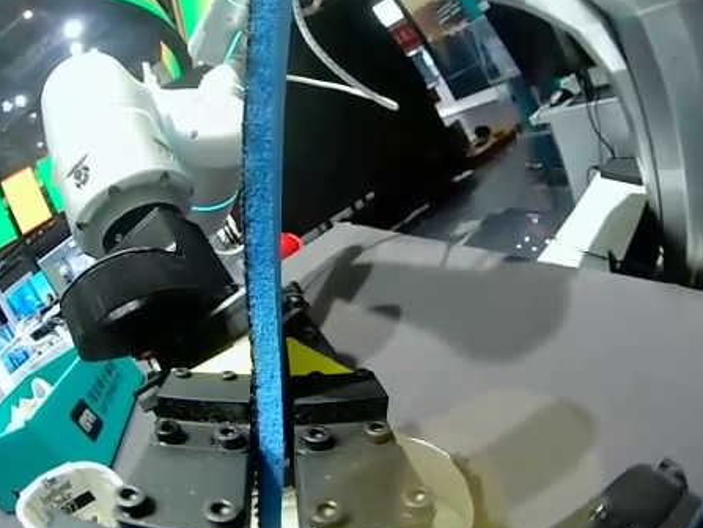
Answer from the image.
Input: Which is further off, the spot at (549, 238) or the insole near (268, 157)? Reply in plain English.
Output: Between the spot at (549, 238) and the insole near (268, 157), the object deeper in the scene is the spot at (549, 238).
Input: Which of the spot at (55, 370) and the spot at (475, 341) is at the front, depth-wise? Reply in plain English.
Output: Of the spot at (55, 370) and the spot at (475, 341), nearest the camera position is the spot at (475, 341).
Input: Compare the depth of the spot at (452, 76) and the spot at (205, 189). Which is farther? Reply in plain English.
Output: Of the spot at (452, 76) and the spot at (205, 189), the one farther from the camera is the spot at (452, 76).
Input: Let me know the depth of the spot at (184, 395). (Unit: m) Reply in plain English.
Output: The image puts the spot at (184, 395) at a depth of 0.079 metres.
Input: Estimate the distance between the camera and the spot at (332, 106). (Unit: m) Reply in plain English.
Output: From the lens, the spot at (332, 106) is about 2.310 metres away.
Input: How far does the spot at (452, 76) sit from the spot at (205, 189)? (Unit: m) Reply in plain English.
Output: As the crow flies, the spot at (205, 189) to the spot at (452, 76) is 5.432 metres.
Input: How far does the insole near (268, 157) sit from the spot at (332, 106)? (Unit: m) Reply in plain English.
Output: The real-world distance between the spot at (332, 106) and the insole near (268, 157) is approximately 2.529 metres.
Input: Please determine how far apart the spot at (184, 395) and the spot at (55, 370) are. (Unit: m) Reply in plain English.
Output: Straight-line distance, the spot at (184, 395) to the spot at (55, 370): 0.759 metres.
